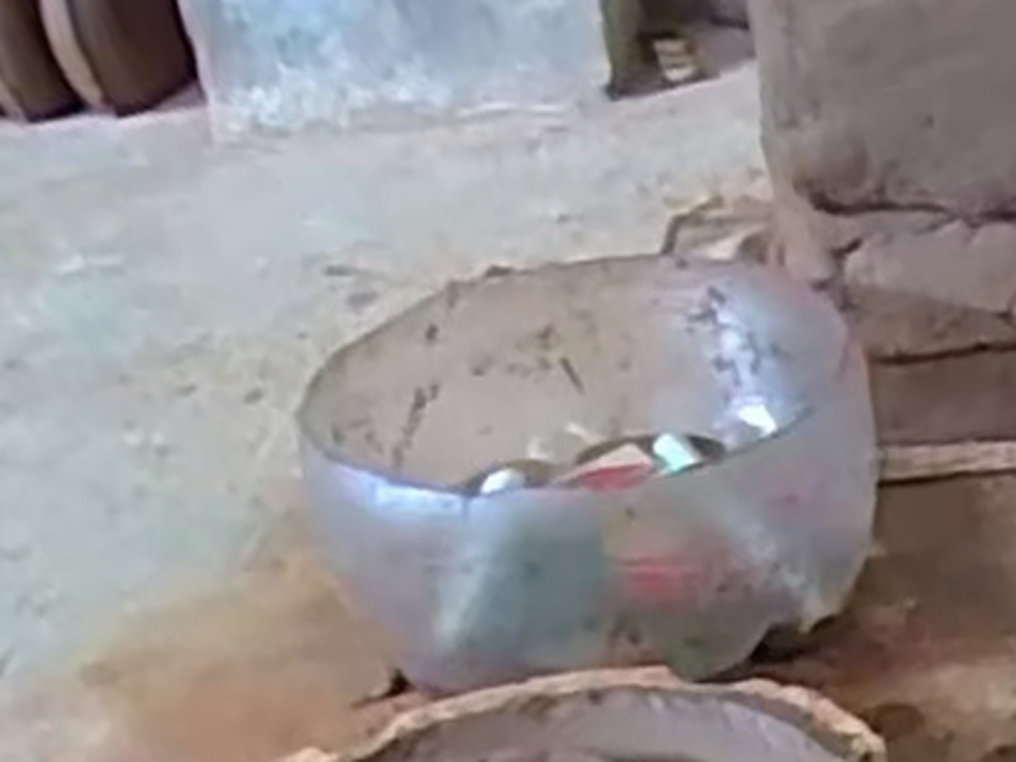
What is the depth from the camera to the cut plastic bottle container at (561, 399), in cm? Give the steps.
Edge pixels: (303, 473), (877, 473)
Physical size across the view ≈ 25.4 cm
Apparent size = 877 - 303 = 574 px
Focal length ≈ 1800 px
Distance from the camera = focal length * physical size / apparent size = 1800 * 25.4 / 574 = 79.7 cm
